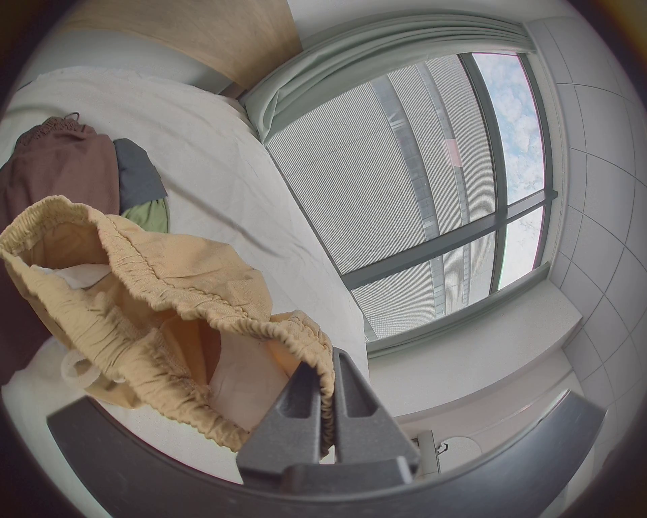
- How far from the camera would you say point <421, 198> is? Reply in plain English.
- The depth is 3.9 feet.
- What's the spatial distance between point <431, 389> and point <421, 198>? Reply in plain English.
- Somewhere around 6.0 feet.
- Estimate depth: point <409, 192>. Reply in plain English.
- Estimated at 3.8 feet.
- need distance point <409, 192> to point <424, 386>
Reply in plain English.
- Roughly 6.2 feet in a straight line.
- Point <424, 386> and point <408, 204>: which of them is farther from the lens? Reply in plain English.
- Point <424, 386>, I'd say.
